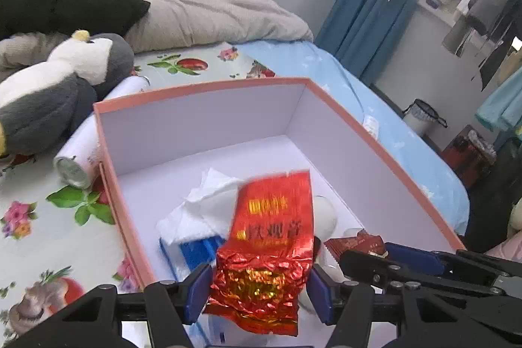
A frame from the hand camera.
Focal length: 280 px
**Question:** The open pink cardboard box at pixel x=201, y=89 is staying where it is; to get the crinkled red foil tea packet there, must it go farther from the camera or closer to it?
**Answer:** farther

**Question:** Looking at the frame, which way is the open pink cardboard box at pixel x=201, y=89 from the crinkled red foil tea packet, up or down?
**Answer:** up

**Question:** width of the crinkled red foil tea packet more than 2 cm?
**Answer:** yes

